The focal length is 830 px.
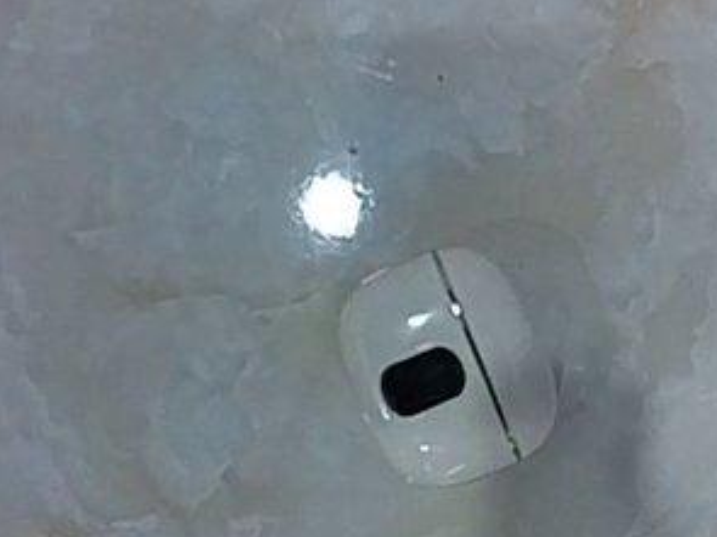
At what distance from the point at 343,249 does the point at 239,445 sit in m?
0.06

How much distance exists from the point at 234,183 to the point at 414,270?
56 mm

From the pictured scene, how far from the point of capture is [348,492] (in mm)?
207

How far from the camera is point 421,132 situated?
0.21 meters

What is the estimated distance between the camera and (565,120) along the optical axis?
0.682 feet

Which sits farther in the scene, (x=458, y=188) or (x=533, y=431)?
(x=458, y=188)

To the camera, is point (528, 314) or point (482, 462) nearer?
point (482, 462)

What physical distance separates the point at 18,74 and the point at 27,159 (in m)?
0.03

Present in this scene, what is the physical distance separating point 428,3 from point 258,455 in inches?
4.98

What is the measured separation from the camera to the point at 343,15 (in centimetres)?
21.5

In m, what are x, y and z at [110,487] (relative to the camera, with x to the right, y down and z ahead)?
(-0.067, 0.059, 0.212)

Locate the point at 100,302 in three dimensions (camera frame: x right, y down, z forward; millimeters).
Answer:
(-69, 9, 216)

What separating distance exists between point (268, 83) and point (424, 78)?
4.1cm

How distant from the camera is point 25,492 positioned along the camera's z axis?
215mm

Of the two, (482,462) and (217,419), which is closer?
(482,462)

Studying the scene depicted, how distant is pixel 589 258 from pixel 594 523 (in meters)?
0.07

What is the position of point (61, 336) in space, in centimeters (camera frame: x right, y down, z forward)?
(-8.1, 1.8, 21.6)

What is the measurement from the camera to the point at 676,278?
0.20 metres

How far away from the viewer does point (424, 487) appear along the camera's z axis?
0.20 m

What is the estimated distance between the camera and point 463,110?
0.690ft

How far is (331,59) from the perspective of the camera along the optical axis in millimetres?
214
